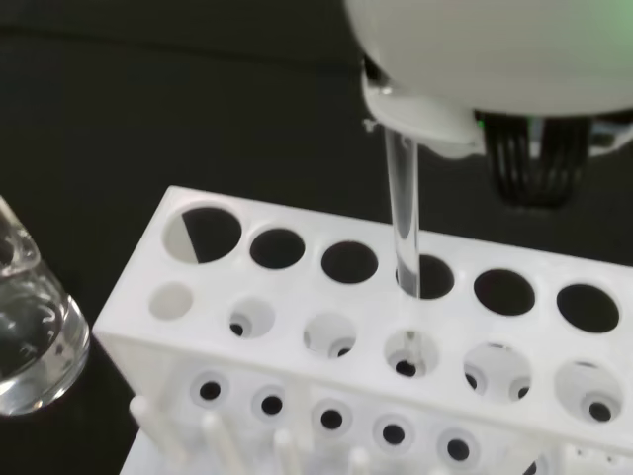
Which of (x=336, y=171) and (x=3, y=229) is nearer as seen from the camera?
(x=3, y=229)

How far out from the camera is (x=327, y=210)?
0.360m

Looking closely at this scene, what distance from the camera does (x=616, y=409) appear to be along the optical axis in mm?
280

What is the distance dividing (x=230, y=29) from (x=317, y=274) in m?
0.307

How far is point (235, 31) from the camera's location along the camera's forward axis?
46.8 cm

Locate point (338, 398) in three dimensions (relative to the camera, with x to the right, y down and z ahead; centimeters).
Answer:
(0.9, 7.5, 28.4)

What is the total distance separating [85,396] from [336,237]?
15.2 cm

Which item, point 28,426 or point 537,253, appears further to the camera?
point 28,426

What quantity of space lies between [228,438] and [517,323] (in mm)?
112

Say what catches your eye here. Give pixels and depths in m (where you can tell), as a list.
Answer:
- white test tube rack (297, 327): 0.213 m
- glass rod (406, 223)

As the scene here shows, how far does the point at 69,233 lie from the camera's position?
0.354 metres

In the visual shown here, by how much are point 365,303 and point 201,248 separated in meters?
0.153

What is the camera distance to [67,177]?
38.0 cm

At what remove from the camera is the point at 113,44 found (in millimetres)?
462

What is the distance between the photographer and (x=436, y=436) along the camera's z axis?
0.273 metres

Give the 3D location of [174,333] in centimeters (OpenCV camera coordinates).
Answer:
(-5.1, 3.4, 21.3)

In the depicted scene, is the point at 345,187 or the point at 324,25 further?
the point at 324,25

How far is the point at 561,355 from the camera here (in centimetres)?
20.4
